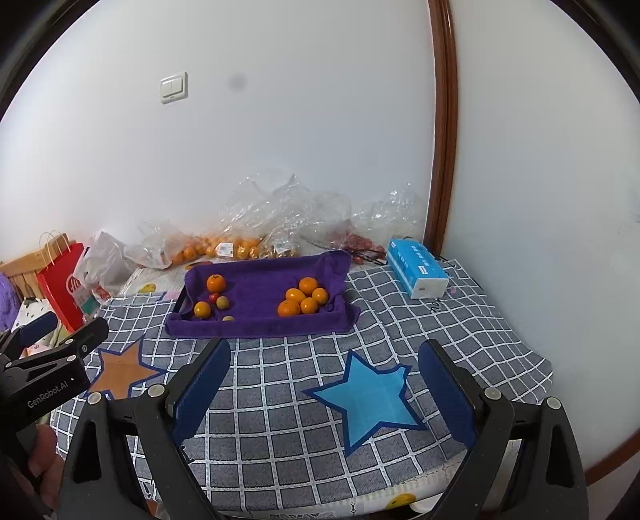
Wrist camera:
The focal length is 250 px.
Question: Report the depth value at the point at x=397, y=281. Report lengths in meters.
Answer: 0.525 meters

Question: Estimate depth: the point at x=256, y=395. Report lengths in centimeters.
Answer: 30.6 centimeters

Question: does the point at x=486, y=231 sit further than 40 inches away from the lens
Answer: no

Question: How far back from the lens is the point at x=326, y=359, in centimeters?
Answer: 37.0 centimeters

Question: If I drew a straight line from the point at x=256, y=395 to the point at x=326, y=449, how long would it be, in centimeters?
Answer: 12.4 centimeters

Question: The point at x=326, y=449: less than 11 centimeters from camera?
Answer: no

